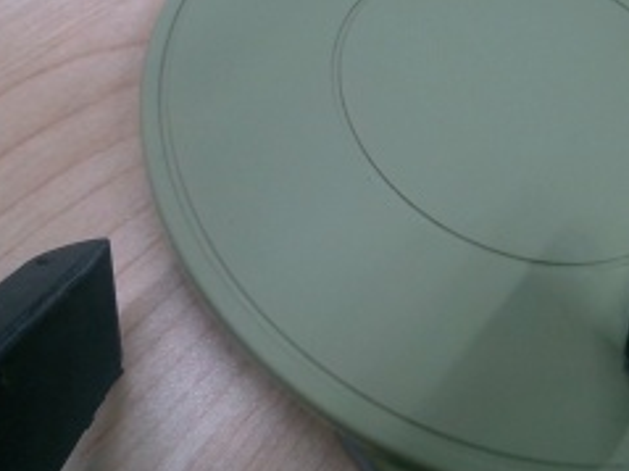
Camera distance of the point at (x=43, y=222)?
Approximately 11.1 centimetres.
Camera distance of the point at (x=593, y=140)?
Approximately 10.6 centimetres.
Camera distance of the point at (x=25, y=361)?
Approximately 6.3 centimetres.
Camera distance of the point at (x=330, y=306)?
Approximately 9.6 centimetres.
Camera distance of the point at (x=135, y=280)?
Approximately 10.9 centimetres.
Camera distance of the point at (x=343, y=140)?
Approximately 10.0 centimetres.
